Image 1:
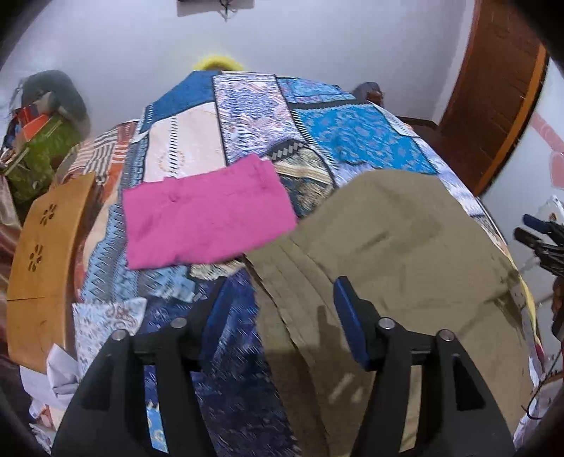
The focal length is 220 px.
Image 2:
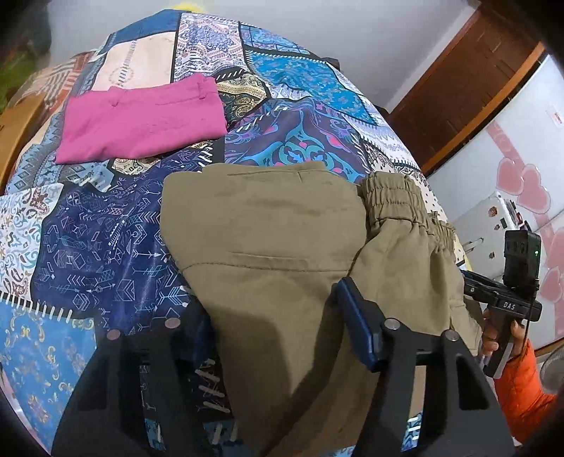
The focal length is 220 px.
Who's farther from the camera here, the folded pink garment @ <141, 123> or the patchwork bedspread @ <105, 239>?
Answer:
the folded pink garment
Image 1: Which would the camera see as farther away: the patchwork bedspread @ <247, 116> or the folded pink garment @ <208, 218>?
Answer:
the patchwork bedspread
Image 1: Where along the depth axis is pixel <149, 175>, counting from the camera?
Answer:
34.4 centimetres
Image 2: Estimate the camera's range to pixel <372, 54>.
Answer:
128.2 centimetres
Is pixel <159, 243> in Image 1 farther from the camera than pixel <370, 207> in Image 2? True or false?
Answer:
true
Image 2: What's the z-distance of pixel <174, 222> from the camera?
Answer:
10.9 centimetres
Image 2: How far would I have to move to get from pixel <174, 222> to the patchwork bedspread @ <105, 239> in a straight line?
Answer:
10.0 centimetres
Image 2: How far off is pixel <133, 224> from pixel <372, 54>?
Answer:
204.7 centimetres
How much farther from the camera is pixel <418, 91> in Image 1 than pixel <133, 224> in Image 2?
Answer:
128.7 centimetres
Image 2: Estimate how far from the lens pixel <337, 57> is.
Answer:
128.5 centimetres
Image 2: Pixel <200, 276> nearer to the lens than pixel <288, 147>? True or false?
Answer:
true
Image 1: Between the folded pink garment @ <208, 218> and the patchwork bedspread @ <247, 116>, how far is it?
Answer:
24.4 centimetres
